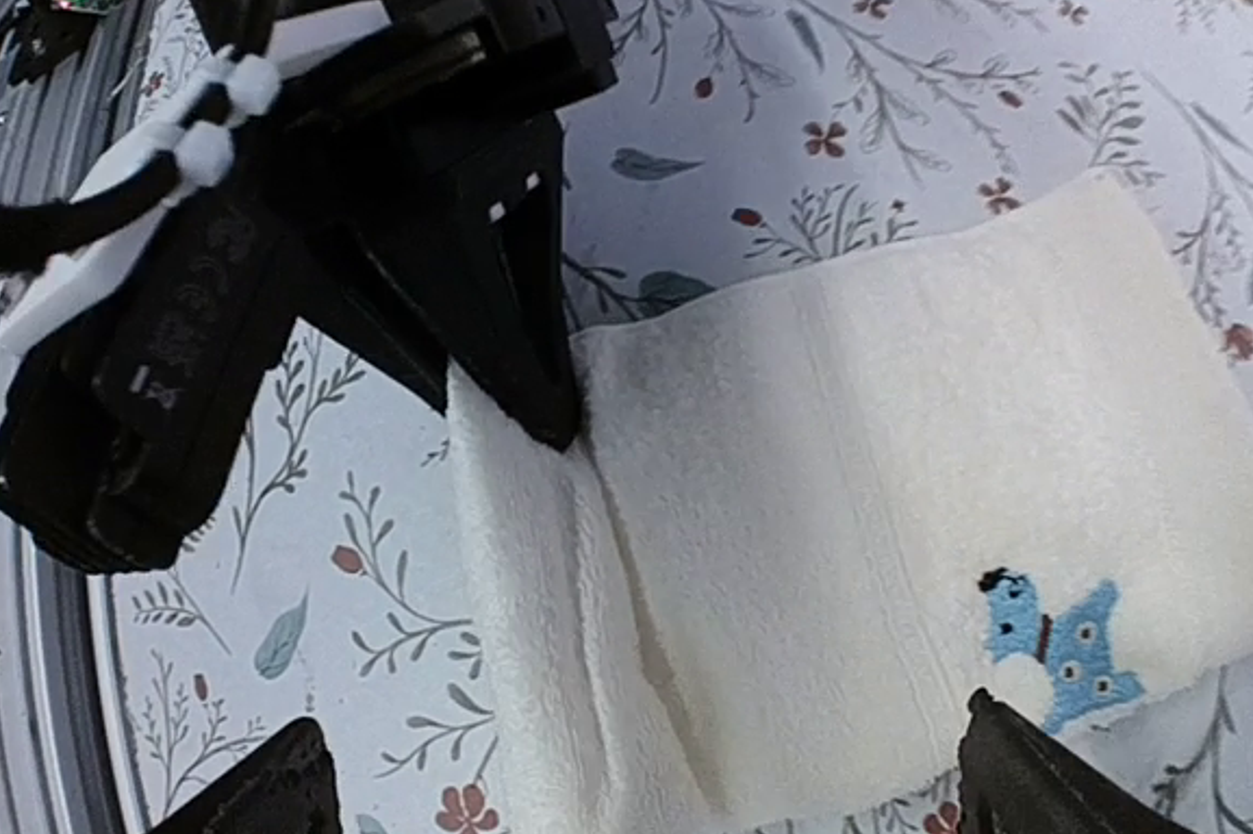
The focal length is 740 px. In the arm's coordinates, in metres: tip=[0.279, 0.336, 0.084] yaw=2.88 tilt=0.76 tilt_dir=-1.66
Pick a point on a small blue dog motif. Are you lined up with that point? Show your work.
Small blue dog motif: at (1067, 643)
Where the gripper would land if lowered vertically: (699, 700)
Gap right in the image ≈ 0.089 m
Gap up in the image ≈ 0.005 m
Image right, in the arm's axes = (cos(yaw), sin(yaw)) = (cos(2.88), sin(2.88)) = (-0.966, 0.259)
Image up, in the arm's axes = (-sin(yaw), cos(yaw)) = (-0.259, -0.966)
Move = gap right × image right + gap up × image up = 0.089 × (-0.966, 0.259) + 0.005 × (-0.259, -0.966) = (-0.087, 0.018) m
Target = tip + move = (0.279, 0.336) + (-0.087, 0.018) = (0.192, 0.354) m
Distance to move = √((-0.087)² + 0.018²) = 0.089 m
Lined up (within 0.02 m)? 0.089 ≥ 0.02, so no
